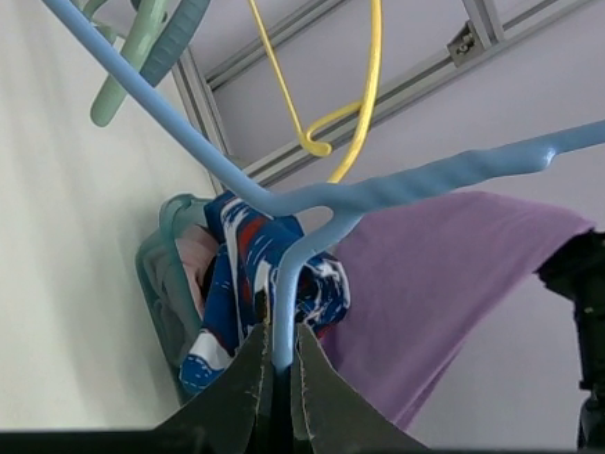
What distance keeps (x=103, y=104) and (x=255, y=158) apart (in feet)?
2.830

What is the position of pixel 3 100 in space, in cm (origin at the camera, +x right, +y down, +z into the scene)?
(-34.4, -14.5, 61.3)

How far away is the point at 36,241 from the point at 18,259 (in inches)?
1.35

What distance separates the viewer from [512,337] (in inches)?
33.79

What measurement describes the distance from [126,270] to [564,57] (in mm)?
730

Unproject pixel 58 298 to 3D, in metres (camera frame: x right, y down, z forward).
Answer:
(-0.258, 0.075, 0.555)

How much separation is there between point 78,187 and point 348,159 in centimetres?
37.1

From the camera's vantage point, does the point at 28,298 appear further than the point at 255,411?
Yes

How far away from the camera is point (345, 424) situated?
0.258 ft

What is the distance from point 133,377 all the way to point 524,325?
0.598 metres

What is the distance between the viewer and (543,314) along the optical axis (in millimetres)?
841

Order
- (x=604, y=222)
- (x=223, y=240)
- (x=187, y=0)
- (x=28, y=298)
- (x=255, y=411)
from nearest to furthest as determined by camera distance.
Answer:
(x=255, y=411) < (x=187, y=0) < (x=28, y=298) < (x=223, y=240) < (x=604, y=222)

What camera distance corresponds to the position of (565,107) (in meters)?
0.864

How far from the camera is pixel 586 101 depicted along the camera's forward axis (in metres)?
0.852

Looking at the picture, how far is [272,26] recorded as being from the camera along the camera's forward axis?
1077mm

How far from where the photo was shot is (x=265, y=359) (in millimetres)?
111

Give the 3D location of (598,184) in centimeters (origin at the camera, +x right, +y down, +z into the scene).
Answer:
(44.7, -6.3, 83.8)

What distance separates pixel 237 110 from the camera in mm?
1128

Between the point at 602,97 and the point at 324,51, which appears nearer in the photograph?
the point at 602,97

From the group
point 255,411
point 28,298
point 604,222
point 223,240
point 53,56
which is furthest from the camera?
point 604,222

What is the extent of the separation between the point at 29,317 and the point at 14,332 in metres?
0.025

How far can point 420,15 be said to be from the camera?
0.973 m

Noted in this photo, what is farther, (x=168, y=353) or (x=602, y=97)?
(x=602, y=97)
